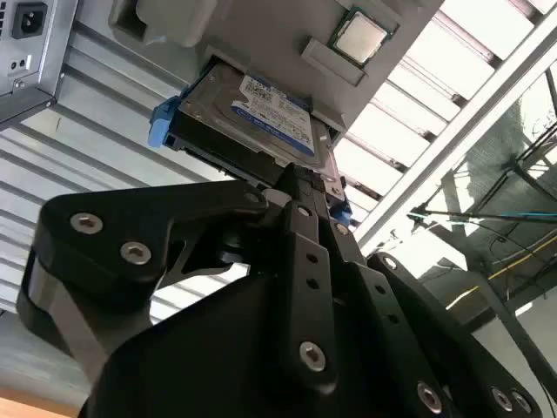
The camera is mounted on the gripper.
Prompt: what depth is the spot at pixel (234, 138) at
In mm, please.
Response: It's about 177 mm away.

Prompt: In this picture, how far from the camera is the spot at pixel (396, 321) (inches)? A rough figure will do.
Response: About 3 in from the camera.

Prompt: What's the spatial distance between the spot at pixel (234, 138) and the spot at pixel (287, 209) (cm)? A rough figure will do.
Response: Around 7 cm.

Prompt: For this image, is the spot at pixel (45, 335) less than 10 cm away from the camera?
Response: Yes.

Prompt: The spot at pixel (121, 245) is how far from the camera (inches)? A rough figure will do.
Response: 3 in, roughly.

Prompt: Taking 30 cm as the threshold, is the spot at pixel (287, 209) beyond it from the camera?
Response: No.

